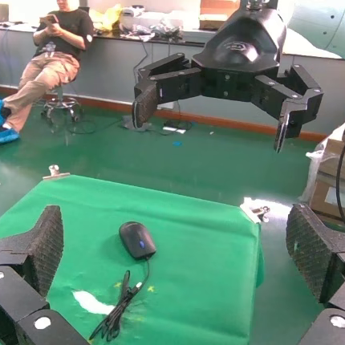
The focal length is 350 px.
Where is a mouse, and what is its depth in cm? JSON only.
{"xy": [137, 240], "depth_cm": 75.7}
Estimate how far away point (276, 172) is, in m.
2.541
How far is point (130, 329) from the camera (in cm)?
59.5
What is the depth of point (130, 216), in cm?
86.0
